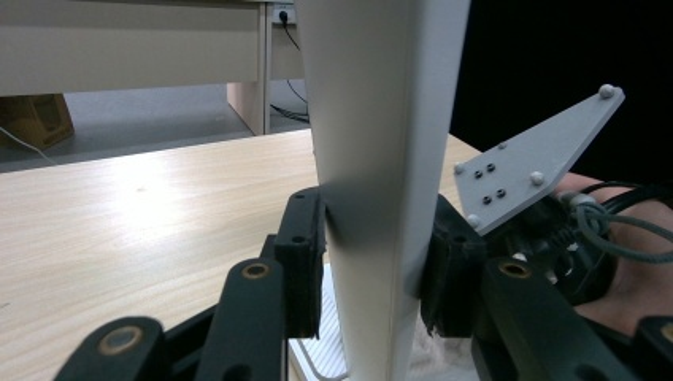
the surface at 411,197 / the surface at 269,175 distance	400 mm
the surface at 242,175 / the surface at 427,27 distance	418 mm
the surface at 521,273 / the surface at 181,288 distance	289 mm
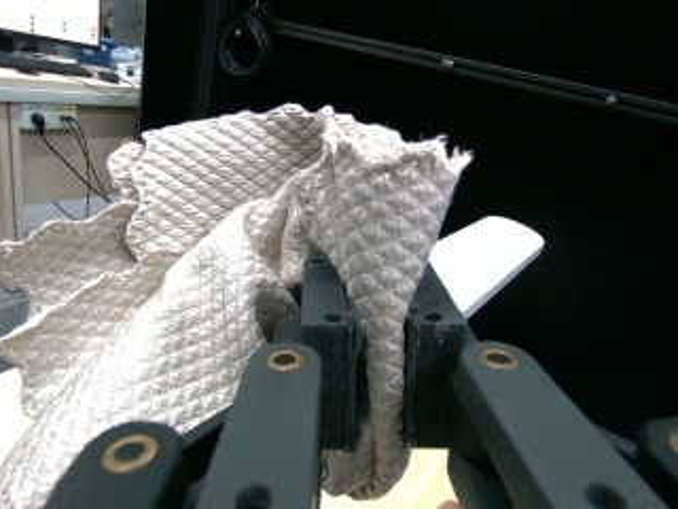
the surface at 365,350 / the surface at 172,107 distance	1562 mm
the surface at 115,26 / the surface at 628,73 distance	4414 mm
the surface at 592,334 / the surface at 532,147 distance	461 mm
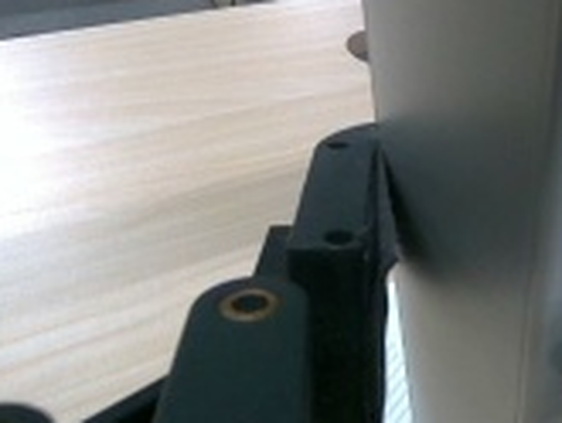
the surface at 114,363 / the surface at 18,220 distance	95 mm
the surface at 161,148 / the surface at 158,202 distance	43 mm
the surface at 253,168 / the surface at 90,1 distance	1620 mm
